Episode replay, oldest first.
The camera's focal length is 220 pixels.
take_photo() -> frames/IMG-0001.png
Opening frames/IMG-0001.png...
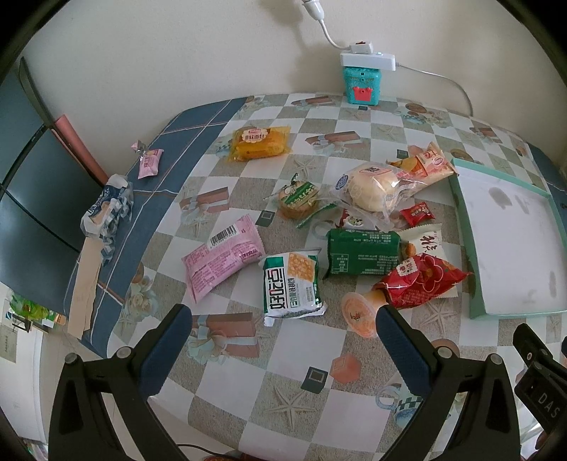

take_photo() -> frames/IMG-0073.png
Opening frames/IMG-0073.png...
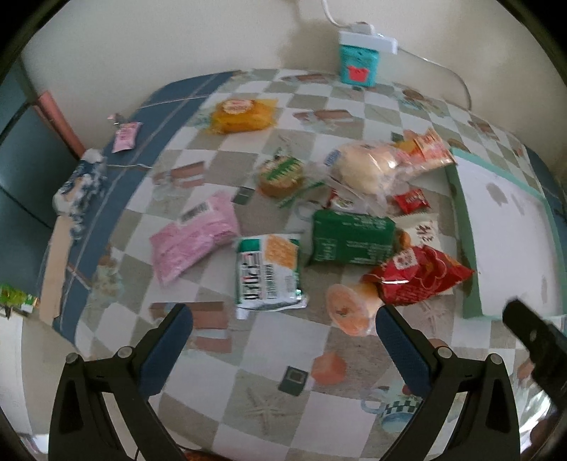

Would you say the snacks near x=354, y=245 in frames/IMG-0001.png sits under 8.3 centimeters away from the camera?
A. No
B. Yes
A.
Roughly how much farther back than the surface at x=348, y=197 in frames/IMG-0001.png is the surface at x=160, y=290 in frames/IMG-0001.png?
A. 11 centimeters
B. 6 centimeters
B.
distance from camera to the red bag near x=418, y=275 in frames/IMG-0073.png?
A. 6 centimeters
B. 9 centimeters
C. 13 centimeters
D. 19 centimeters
C.
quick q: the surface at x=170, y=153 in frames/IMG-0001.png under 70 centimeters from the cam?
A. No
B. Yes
B.
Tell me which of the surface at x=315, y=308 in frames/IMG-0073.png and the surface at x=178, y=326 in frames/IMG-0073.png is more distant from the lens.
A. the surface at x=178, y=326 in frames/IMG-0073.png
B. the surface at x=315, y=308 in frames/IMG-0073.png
B.
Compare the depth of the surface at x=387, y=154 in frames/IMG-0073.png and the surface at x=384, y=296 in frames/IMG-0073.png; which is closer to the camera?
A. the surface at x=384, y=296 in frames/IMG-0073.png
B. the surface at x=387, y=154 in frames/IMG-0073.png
A.
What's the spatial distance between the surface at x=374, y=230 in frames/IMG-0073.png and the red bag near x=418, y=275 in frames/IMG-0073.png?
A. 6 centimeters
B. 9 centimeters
A.
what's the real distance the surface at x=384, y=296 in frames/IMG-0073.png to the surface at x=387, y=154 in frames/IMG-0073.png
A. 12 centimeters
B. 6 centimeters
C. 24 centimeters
A.
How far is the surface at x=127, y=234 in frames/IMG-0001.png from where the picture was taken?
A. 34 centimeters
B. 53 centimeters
A.
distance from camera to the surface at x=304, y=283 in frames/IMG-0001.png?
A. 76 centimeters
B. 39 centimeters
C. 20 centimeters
C.
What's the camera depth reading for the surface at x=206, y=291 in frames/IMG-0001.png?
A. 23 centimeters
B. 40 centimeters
A.
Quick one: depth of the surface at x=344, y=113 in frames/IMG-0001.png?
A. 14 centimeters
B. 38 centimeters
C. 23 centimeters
B.
